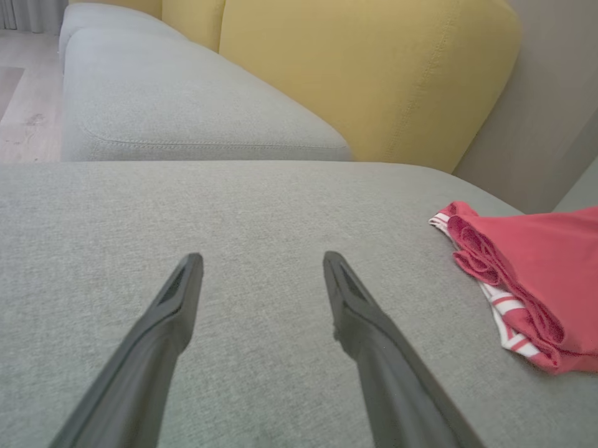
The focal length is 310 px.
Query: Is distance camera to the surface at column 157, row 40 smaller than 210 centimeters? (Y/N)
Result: Y.
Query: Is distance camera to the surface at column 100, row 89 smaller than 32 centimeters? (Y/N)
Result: N.
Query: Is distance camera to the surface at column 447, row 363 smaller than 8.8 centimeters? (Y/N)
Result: N.
